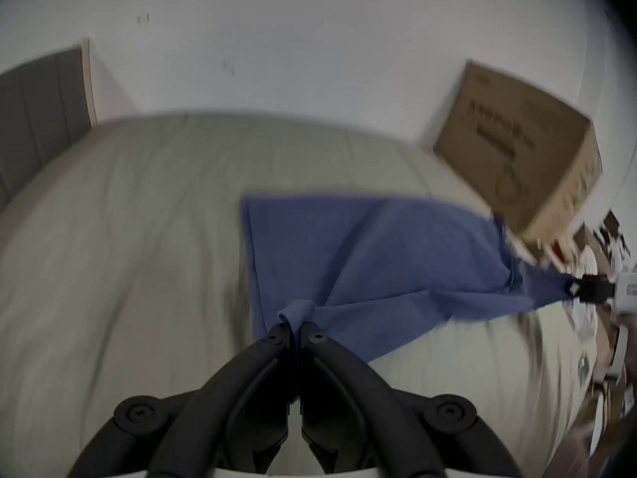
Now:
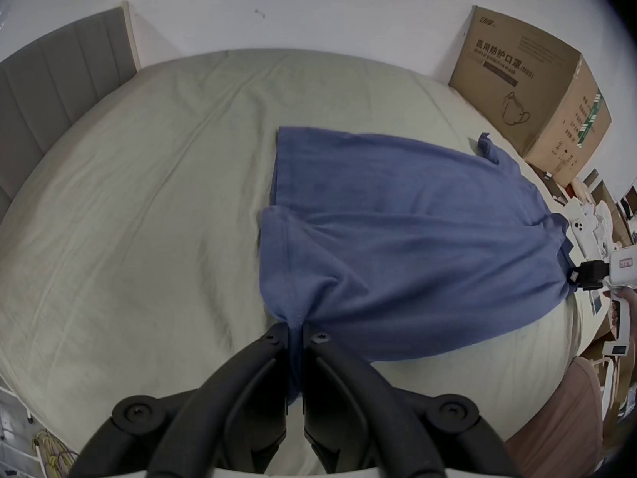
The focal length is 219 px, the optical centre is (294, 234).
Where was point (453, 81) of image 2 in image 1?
[440, 145]
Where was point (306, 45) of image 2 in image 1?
[277, 103]
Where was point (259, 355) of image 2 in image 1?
on the gripper
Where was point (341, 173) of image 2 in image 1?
hidden
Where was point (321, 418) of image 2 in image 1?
on the gripper
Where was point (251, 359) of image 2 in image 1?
on the gripper
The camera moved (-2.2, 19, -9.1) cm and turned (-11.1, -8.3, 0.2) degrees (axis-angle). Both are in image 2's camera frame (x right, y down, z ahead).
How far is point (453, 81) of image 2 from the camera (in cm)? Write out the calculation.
Match in image 1: (440, 145)
Lens distortion: too large to triangulate
Depth: about 70.3 cm
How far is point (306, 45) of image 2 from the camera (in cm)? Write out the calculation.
Match in image 1: (277, 103)
Lens distortion: too large to triangulate
Depth: about 68.9 cm
